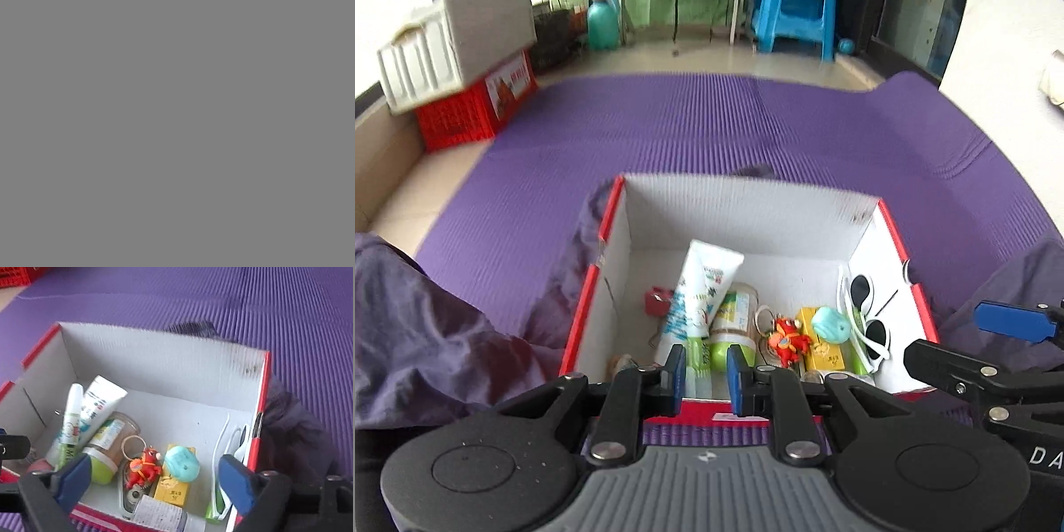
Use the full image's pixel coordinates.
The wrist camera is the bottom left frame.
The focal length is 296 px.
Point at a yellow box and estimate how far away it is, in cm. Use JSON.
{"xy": [173, 490], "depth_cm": 29.0}
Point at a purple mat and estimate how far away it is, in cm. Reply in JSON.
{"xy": [302, 290], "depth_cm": 63.4}
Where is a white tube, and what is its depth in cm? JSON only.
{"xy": [99, 403], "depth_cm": 34.5}
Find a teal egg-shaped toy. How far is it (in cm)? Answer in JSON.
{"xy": [183, 463], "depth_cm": 28.7}
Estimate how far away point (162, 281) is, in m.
0.707
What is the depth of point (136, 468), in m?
0.308
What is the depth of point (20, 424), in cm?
34.6
